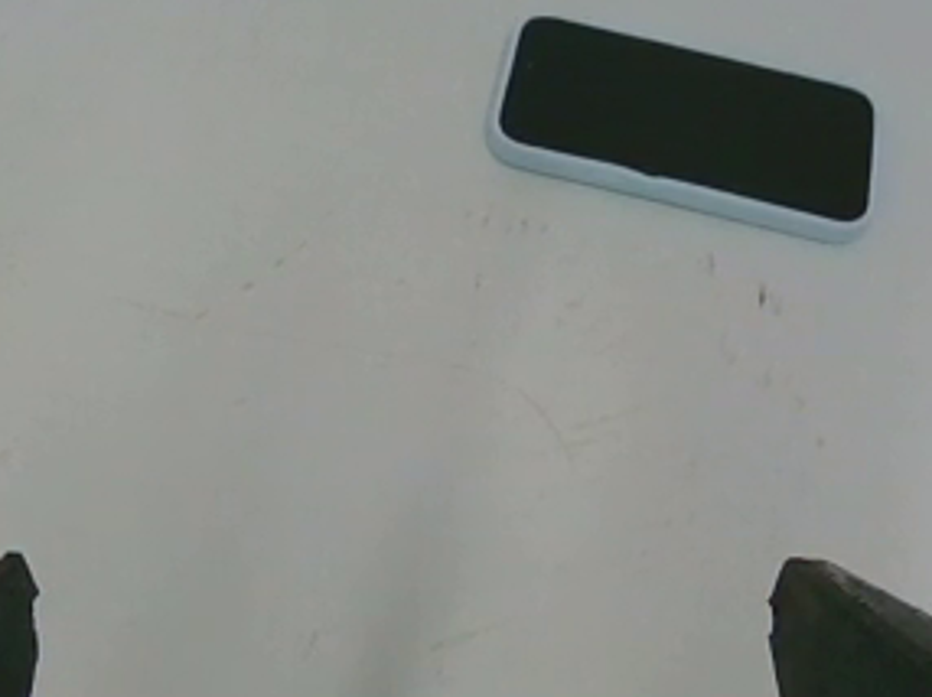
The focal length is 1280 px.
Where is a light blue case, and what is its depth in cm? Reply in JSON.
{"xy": [532, 157], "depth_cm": 48.2}
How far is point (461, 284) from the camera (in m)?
0.460
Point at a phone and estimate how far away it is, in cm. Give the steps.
Pixel: (633, 115)
Edges: (498, 84), (872, 173)
Apparent size = sqrt((872 - 498)^2 + (173 - 84)^2) = 384 px
Real size: about 14.8 cm
Depth = focal length * real size / apparent size = 1280 * 14.8 / 384 = 49.3 cm
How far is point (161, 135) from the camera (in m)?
0.480
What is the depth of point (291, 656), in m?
0.391
